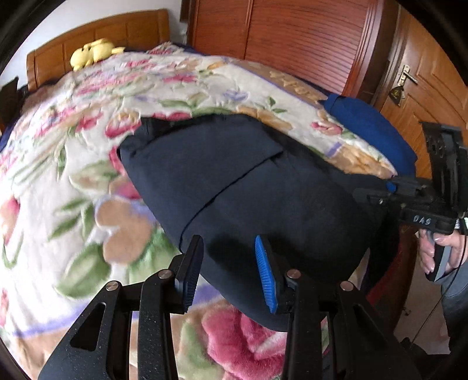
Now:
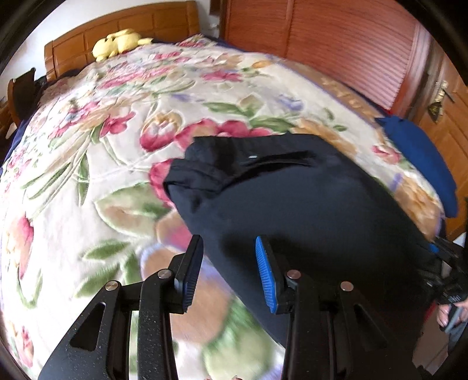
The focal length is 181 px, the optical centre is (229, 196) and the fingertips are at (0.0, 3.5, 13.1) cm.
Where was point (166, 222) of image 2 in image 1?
[117, 182]
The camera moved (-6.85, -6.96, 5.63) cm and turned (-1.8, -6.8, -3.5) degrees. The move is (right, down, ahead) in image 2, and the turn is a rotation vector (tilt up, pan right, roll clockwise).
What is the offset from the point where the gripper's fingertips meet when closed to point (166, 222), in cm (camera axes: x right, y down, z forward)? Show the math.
Match in image 1: (117, 182)
Lens distortion: too large to triangulate
Estimated depth ≈ 20.0 cm
Right of the camera ≈ -7.4 cm
Down from the camera ≈ 3.1 cm
Offset = (right, down, depth) - fingertips = (-7.4, 3.1, 20.0) - (0.0, 3.5, 13.1) = (-7.4, -0.4, 6.9) cm
Between the fingers? no
